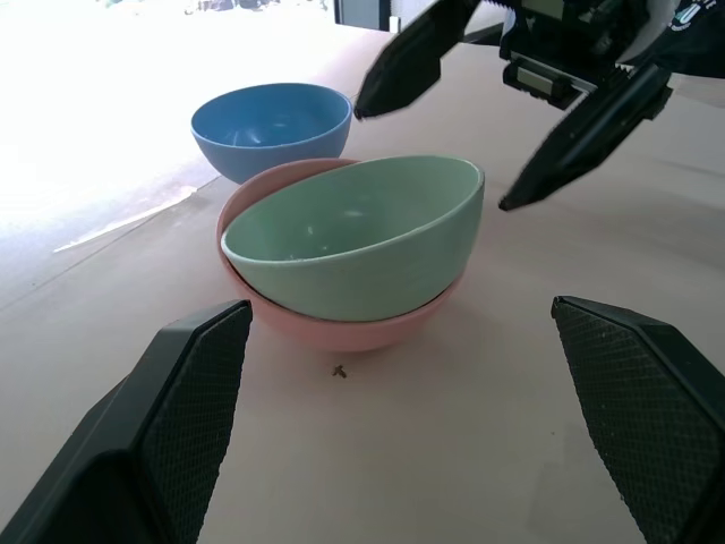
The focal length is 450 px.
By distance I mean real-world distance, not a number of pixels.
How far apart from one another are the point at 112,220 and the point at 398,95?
26.3 cm

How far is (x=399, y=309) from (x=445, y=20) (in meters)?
0.135

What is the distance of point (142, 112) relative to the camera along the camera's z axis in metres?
0.510

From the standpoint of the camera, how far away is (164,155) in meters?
0.429

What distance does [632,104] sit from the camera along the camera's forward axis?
0.157 metres

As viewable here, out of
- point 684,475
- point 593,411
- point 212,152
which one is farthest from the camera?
point 212,152

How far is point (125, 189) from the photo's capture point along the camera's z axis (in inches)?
15.23

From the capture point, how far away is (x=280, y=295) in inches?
7.16

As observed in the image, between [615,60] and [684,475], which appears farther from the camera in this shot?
[615,60]

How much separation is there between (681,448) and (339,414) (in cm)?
16.4

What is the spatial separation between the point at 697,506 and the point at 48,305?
0.332 m

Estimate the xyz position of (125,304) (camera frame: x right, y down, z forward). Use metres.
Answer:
(-0.149, 0.019, 0.280)

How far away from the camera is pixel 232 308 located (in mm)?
94

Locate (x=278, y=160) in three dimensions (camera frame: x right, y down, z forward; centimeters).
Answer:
(-6.1, -8.3, 32.5)

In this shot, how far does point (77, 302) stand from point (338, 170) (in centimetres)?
18.7

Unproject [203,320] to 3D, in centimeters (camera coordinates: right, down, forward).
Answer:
(-2.9, 0.8, 8.2)

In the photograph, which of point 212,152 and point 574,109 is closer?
point 574,109

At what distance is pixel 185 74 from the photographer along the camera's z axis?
1.960ft

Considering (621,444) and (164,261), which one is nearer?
(621,444)

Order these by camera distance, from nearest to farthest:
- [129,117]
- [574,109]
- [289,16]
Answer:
[574,109], [129,117], [289,16]

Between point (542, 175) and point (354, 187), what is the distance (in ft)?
0.418

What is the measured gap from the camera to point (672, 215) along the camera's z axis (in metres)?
0.312

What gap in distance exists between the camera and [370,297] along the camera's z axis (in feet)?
0.573
